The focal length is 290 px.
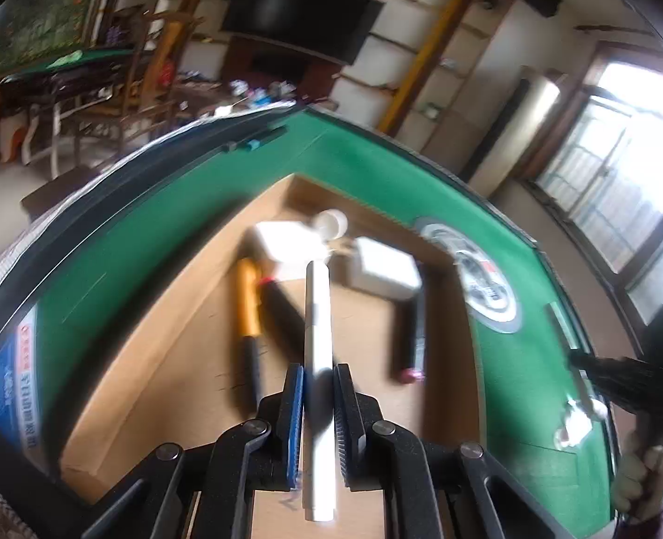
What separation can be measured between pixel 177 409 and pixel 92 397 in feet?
0.169

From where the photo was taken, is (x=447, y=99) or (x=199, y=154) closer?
(x=199, y=154)

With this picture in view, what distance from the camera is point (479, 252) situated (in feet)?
1.509

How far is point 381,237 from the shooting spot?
29.8 centimetres

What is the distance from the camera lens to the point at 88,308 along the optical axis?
134mm

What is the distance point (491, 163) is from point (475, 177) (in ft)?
0.592

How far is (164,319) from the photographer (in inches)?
5.28

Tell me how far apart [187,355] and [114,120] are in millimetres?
1322

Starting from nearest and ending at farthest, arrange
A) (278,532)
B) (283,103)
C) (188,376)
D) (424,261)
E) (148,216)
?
(278,532) < (188,376) < (148,216) < (424,261) < (283,103)

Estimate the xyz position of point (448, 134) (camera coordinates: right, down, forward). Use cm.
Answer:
(97.9, -113.9, 207.6)

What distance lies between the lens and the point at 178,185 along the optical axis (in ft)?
0.842

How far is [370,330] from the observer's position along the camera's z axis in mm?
216

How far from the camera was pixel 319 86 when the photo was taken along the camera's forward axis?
2.125 m

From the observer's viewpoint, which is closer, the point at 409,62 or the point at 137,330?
the point at 137,330

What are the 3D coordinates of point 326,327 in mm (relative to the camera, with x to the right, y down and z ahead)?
(-2, 26, 125)

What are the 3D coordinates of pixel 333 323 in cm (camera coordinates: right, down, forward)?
(0.2, 3.9, 20.6)

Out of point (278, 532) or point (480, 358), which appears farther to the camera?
point (480, 358)

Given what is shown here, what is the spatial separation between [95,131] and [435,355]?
66.64 inches

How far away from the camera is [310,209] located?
29.0 centimetres

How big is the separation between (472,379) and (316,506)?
6.35 inches

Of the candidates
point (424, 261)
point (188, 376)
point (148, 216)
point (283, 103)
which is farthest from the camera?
point (283, 103)

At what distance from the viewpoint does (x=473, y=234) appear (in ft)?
1.688

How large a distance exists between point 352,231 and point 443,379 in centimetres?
16.8
